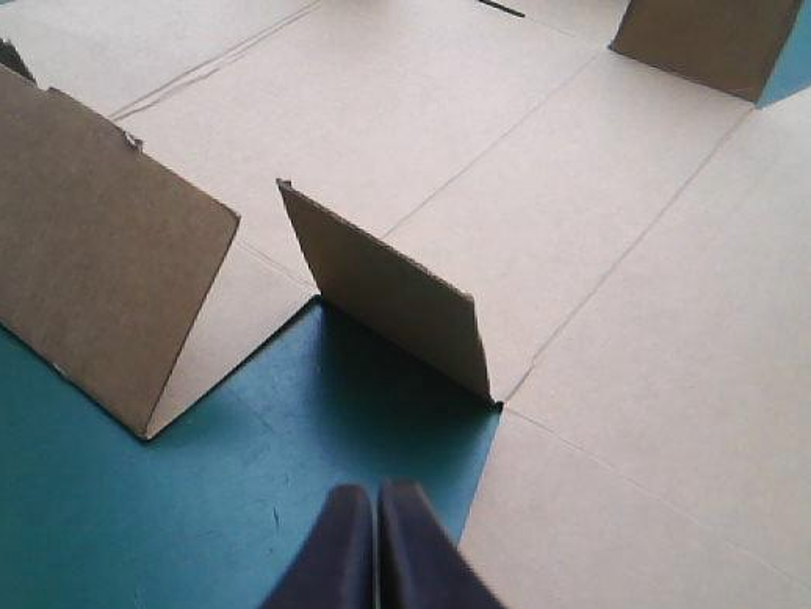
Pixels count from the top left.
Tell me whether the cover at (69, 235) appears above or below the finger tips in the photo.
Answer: In the photo, the cover at (69, 235) is above the finger tips.
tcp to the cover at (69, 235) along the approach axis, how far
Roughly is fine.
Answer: Approximately 22 cm.
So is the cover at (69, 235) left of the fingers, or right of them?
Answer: Should be left.
